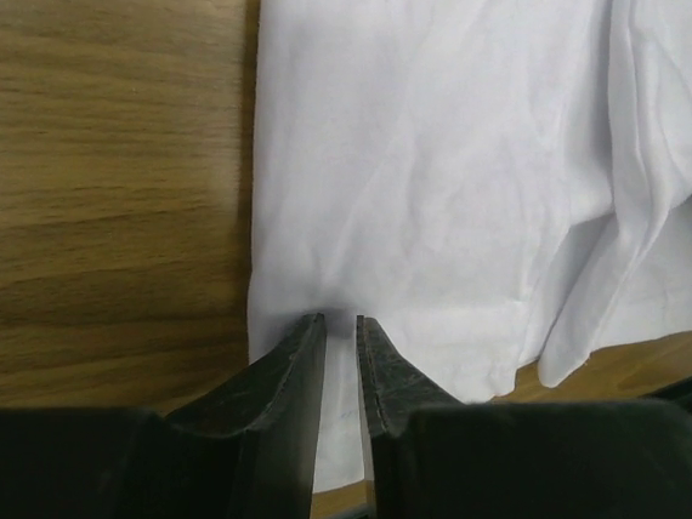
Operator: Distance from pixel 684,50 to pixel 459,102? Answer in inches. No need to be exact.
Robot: 4
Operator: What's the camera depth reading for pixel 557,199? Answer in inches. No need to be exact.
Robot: 7
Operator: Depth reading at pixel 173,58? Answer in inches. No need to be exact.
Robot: 4
